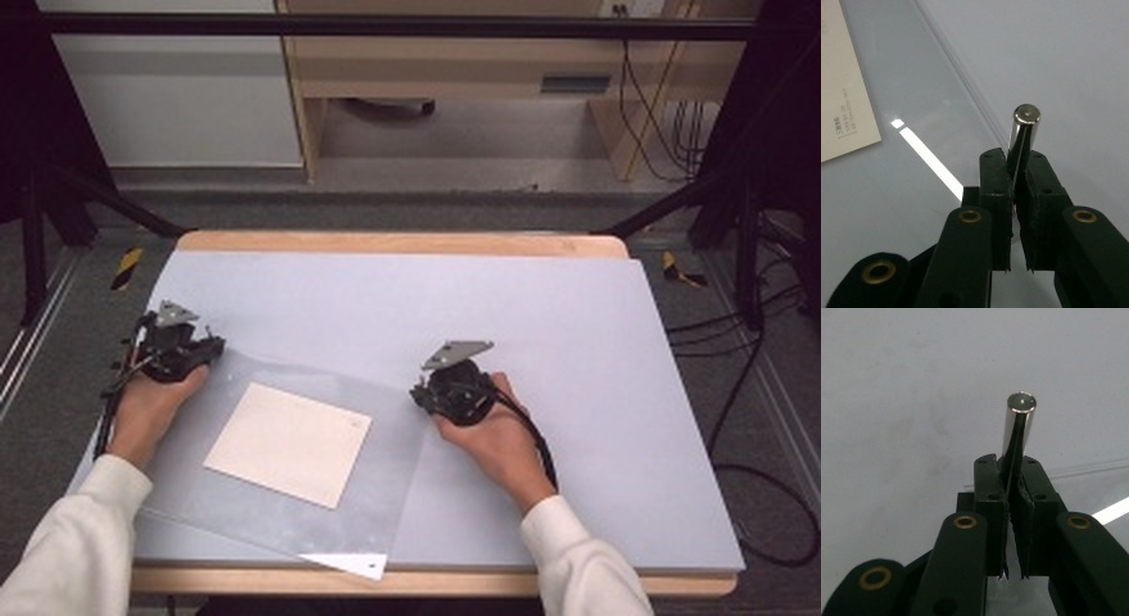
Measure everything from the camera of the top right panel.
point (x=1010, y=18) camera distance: 180 mm.
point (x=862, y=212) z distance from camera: 122 mm.
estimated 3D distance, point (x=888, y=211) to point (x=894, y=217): 4 mm.
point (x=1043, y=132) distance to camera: 137 mm.
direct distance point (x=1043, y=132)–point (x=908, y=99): 73 mm.
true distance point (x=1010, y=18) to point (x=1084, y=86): 70 mm.
